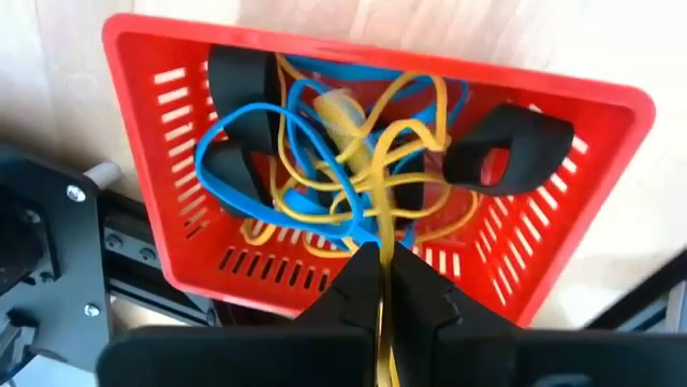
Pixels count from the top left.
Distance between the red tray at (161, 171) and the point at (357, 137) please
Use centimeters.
7.6 cm
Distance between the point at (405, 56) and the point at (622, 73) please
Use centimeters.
10.1 cm
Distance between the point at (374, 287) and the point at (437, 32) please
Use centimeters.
10.8 cm
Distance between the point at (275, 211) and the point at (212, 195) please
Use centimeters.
3.7 cm
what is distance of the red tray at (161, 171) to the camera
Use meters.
0.131 m
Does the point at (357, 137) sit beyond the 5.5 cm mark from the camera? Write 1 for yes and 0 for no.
1
